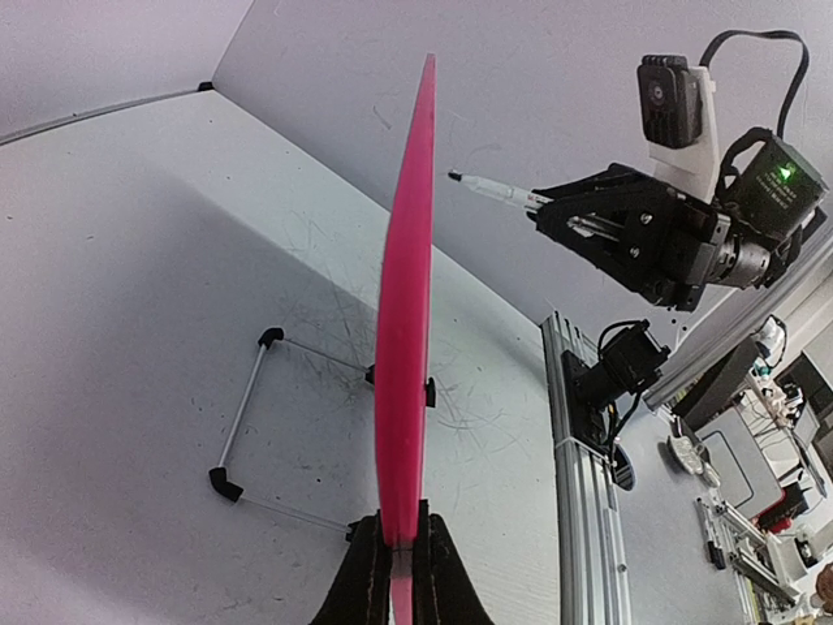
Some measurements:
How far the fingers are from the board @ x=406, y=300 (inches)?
2.4 inches
